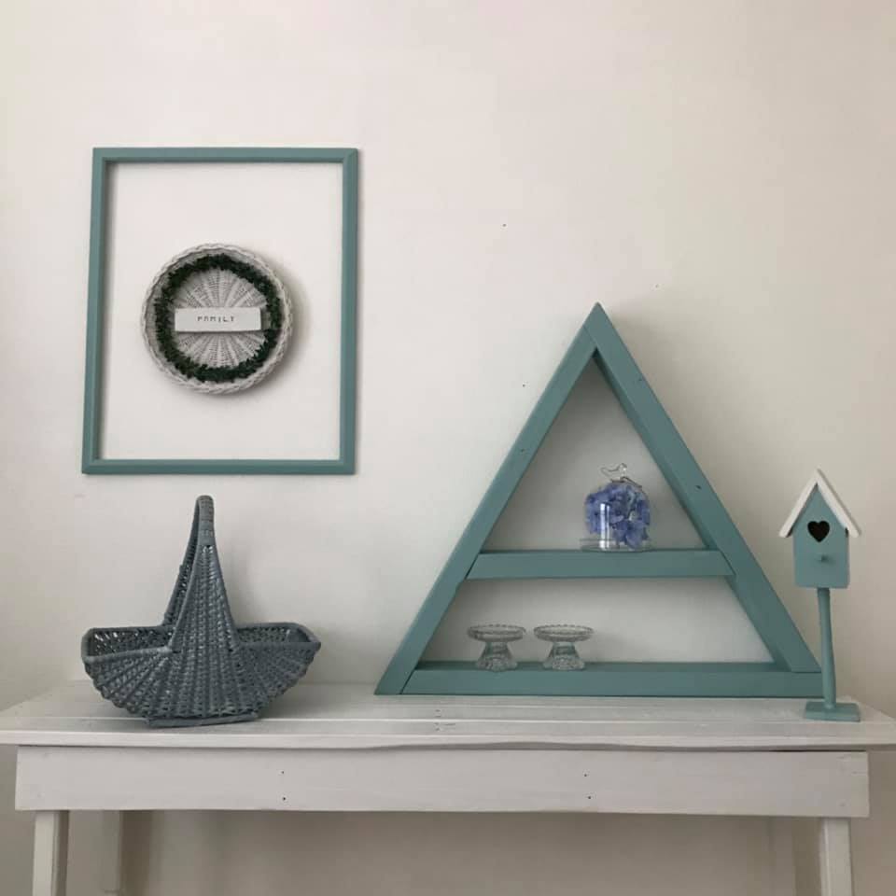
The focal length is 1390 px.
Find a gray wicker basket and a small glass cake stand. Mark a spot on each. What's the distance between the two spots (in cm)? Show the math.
Gray wicker basket: pixel (197, 651), depth: about 182.3 cm
Small glass cake stand: pixel (496, 645), depth: about 198.8 cm
Gap in the image plane: about 39.7 cm
Depth gap = 198.8 - 182.3 = 16.5 cm
Total distance = sqrt(gap in the image plane^2 + depth gap^2) = sqrt(39.7^2 + 16.5^2) = 43.0 cm
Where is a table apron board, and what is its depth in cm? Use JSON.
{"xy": [454, 778], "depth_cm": 178.0}
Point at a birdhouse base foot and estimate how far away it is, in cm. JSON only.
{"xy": [833, 711], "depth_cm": 183.9}
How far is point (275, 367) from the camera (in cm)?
211.1
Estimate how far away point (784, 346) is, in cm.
211.2
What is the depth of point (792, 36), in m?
2.150
